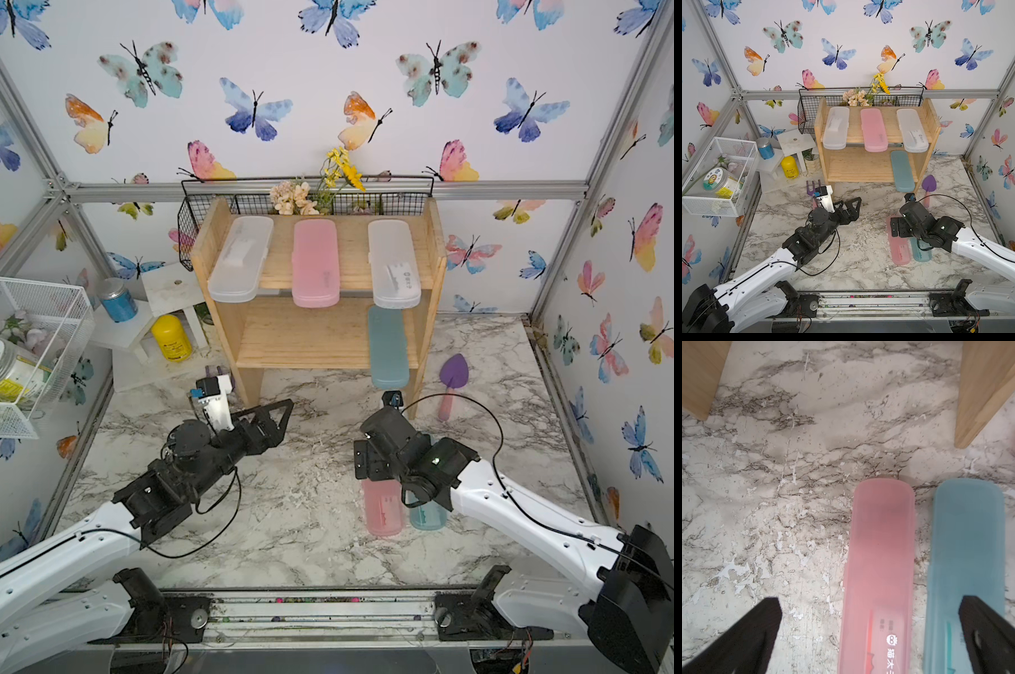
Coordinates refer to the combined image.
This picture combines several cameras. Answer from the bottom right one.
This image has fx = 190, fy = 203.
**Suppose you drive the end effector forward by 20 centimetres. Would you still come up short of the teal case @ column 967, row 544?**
Nope

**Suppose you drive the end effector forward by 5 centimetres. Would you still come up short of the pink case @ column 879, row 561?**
Yep

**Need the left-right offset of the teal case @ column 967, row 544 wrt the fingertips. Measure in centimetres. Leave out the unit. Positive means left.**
-11.4

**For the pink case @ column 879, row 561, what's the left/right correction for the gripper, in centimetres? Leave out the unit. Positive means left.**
-1.5

